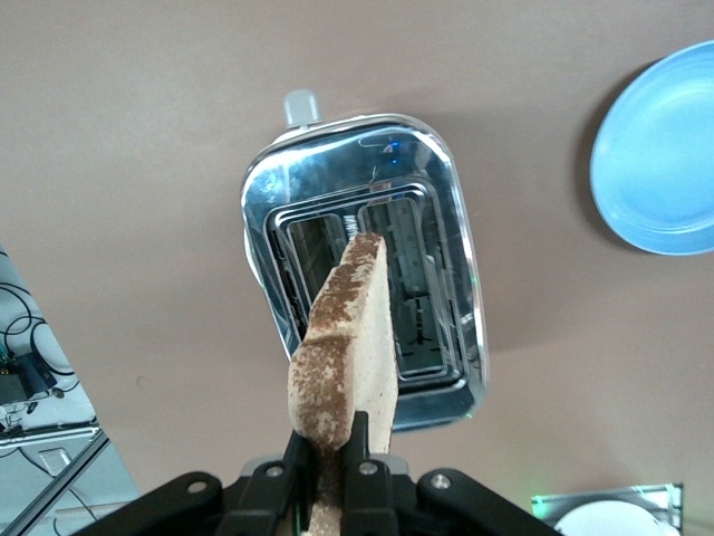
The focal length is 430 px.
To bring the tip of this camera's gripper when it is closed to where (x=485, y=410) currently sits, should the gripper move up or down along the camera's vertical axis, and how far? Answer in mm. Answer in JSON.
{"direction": "down", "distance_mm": 116}

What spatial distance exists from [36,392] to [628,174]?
190.8 centimetres

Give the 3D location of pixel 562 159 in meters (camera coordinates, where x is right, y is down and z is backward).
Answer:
(0.208, -0.117, -0.442)

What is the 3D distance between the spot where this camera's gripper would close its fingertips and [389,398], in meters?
0.049

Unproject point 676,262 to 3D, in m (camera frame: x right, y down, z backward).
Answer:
(0.346, -0.011, -0.469)

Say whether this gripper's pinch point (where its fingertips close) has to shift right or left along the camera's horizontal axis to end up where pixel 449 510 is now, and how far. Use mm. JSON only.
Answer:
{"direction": "right", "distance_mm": 31}

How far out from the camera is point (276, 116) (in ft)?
1.476

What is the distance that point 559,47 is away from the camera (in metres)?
0.407

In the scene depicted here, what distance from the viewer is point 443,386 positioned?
340 millimetres

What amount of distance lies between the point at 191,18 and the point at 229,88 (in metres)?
0.072

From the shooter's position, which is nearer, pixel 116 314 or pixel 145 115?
pixel 145 115

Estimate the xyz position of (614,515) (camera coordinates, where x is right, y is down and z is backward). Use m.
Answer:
(0.345, 0.330, -0.583)

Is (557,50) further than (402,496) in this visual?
Yes

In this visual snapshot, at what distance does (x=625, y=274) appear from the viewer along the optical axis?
47.9 cm

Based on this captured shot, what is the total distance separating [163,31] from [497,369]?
526 millimetres

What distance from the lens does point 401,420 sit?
0.351m

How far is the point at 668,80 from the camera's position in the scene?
399 millimetres

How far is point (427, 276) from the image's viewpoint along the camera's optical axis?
1.014ft

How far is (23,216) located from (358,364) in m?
0.547

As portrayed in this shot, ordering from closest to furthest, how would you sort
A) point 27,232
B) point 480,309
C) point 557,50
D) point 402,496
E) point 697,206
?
point 402,496 → point 480,309 → point 557,50 → point 697,206 → point 27,232

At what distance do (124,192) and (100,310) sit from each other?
0.165m

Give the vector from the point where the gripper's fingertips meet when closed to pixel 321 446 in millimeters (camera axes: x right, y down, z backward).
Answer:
(-2, -8, 30)

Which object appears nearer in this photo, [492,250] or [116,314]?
[492,250]

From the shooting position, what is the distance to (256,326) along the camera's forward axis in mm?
539

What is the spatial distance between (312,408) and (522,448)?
53.3 cm

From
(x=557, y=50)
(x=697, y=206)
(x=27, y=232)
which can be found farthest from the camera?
(x=27, y=232)

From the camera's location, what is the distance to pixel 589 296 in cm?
49.1
